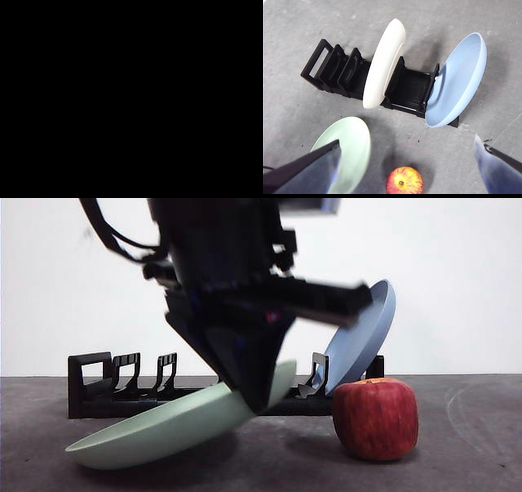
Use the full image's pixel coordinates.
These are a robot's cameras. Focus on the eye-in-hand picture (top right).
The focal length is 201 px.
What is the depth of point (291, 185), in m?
0.077
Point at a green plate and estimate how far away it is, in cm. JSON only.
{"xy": [345, 153], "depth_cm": 48.0}
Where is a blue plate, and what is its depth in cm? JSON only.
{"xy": [457, 80], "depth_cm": 41.0}
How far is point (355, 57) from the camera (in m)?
0.518
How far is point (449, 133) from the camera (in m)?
0.454
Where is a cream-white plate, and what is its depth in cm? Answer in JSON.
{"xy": [384, 62], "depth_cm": 32.8}
